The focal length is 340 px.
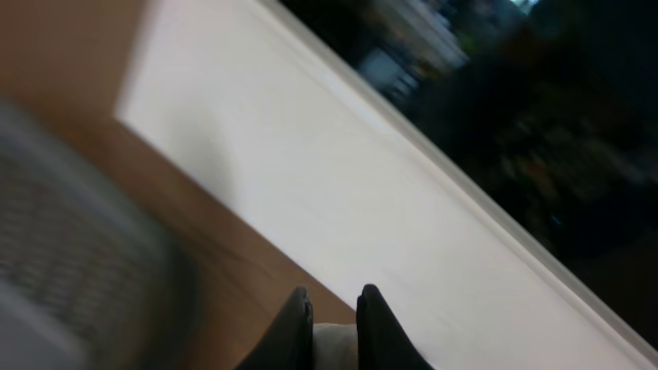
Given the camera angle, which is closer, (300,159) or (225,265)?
(300,159)

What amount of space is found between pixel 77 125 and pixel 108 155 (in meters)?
0.072

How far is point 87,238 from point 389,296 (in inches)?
21.14

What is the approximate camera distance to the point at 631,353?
0.565 m

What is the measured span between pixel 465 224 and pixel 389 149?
0.576 ft

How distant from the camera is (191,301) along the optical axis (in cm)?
54.7

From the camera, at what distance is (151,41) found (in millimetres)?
552

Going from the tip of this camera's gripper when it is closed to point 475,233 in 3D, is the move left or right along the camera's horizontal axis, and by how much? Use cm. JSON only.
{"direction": "right", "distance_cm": 23.6}

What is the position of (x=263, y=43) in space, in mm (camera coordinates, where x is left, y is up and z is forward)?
(102, 214, 501)

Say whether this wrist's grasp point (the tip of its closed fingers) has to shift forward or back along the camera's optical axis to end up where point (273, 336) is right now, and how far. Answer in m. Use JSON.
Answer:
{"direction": "back", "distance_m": 0.031}

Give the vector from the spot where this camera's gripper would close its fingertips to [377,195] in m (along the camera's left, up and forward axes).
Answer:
(-0.079, 0.017, 0.471)

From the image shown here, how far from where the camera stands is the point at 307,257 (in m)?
0.698

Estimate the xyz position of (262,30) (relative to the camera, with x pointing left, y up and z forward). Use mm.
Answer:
(101, 229, 491)

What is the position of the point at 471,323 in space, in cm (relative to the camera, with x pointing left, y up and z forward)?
(-27.1, -26.6, 64.1)

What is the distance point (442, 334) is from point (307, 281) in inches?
11.74

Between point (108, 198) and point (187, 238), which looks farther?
point (187, 238)

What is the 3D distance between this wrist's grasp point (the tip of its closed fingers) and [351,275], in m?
0.608

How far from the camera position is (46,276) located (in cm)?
43.2

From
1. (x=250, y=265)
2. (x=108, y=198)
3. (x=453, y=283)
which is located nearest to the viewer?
(x=108, y=198)

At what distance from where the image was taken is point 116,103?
60.8 cm

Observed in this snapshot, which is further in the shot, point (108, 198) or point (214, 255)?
point (214, 255)

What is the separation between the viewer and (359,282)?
0.683 meters

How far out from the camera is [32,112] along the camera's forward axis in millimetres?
527

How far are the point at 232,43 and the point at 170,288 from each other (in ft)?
1.322

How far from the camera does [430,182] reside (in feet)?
1.719

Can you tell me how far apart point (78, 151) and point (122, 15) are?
25.1 cm

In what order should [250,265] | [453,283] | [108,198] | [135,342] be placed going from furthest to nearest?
1. [250,265]
2. [453,283]
3. [108,198]
4. [135,342]
